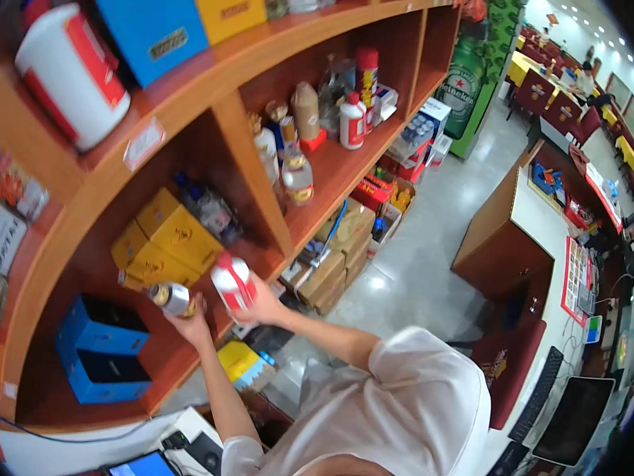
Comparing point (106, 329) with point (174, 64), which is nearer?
point (174, 64)

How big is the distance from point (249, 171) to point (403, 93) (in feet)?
2.249

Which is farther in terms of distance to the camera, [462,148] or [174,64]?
[462,148]

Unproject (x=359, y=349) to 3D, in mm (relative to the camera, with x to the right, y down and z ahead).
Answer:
(83, 211, 429)

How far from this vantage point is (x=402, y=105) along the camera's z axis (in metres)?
0.726

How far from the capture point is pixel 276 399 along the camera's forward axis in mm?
1314

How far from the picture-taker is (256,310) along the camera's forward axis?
1.554 ft

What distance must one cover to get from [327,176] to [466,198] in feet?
5.414

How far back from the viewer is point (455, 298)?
57.27 inches

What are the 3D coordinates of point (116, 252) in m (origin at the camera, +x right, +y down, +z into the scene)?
(-0.418, 0.032, 0.385)

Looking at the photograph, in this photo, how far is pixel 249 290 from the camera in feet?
1.500

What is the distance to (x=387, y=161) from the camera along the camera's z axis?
5.161ft

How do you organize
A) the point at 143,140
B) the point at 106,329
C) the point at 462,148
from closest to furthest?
the point at 143,140
the point at 106,329
the point at 462,148

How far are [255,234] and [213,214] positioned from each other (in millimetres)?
156

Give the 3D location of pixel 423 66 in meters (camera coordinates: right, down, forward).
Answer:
(0.540, -0.833, 0.902)

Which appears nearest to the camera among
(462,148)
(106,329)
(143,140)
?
(143,140)

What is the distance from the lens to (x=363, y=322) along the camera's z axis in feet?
5.040

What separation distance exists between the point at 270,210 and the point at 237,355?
1156 millimetres

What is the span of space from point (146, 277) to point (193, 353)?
26.5cm

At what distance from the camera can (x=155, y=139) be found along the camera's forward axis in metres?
0.165

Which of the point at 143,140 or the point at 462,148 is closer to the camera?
the point at 143,140

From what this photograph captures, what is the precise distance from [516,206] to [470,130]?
1.214 meters

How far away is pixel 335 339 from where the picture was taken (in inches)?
18.32
